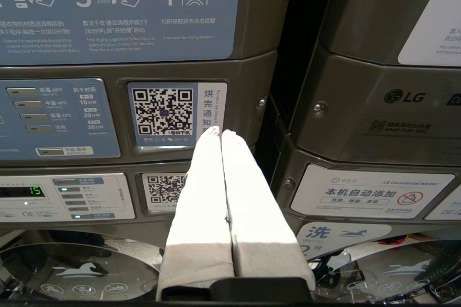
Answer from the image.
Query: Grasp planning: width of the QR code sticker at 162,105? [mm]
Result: Around 62 millimetres, I'd say.
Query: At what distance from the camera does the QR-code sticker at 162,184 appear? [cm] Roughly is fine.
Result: 38 centimetres, roughly.
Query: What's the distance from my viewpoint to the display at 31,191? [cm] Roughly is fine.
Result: Its depth is about 38 centimetres.
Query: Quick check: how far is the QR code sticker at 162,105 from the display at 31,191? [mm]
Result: 227 millimetres
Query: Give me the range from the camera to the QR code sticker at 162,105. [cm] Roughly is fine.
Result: That's 29 centimetres.
